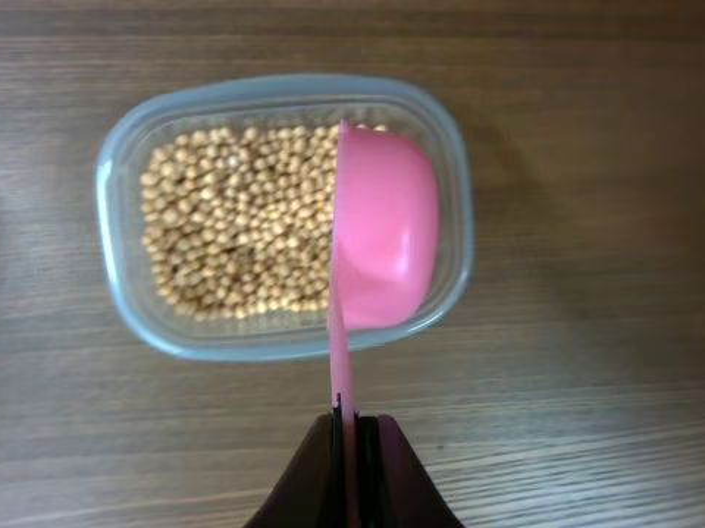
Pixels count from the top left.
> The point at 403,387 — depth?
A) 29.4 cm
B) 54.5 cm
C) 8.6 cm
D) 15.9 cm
A)
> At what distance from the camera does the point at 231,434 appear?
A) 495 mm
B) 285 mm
B)
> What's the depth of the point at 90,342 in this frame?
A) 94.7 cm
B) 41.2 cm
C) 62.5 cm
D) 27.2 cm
D)
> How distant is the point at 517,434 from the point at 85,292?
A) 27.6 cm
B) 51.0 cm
A)
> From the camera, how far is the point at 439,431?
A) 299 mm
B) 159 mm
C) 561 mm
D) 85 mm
A)
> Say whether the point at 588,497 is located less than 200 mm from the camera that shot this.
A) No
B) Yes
A)
